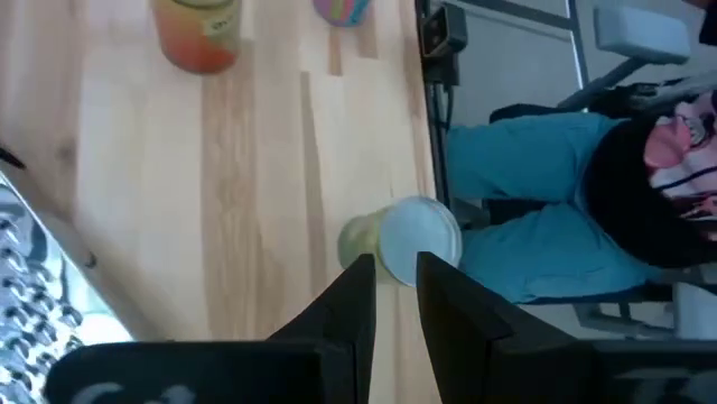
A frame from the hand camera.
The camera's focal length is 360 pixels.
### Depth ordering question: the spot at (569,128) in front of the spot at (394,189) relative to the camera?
no

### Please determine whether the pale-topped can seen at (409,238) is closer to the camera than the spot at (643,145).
yes

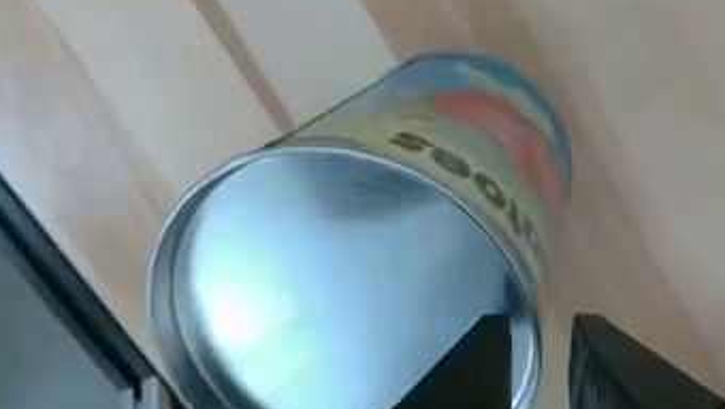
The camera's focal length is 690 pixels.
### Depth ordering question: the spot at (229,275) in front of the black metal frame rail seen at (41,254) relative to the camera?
yes

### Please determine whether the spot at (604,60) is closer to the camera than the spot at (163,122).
yes

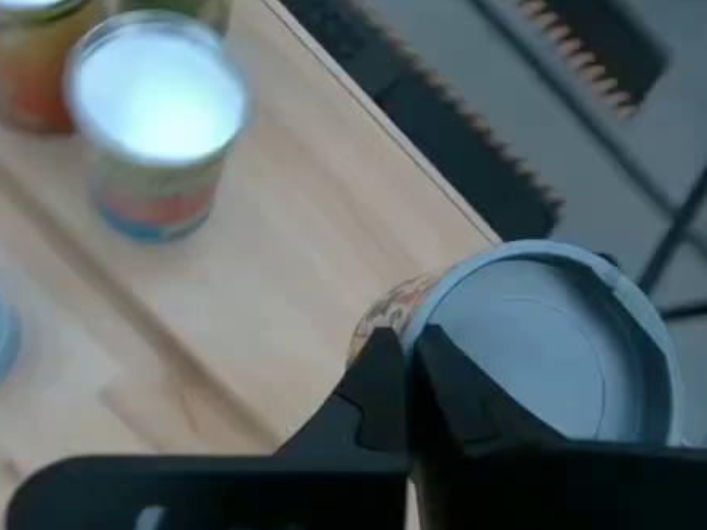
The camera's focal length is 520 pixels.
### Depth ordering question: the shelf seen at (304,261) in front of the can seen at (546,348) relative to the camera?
no

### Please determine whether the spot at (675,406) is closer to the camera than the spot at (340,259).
yes

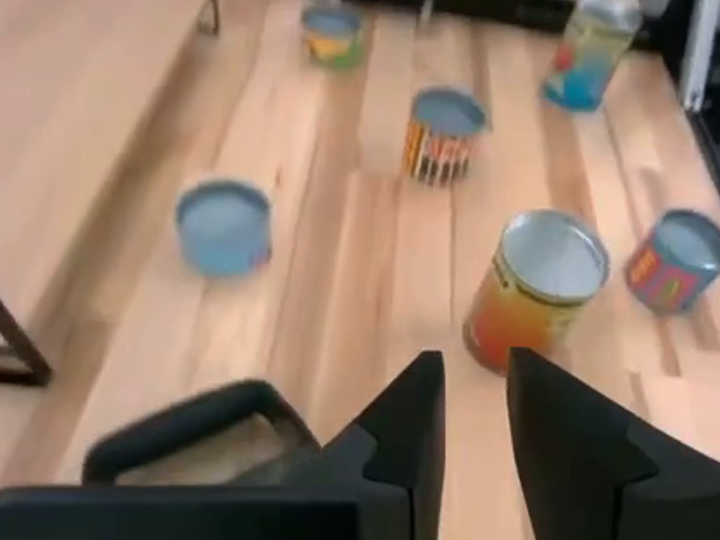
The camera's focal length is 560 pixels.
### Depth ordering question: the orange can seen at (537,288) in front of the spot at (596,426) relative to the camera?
no

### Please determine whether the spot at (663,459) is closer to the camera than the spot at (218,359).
yes

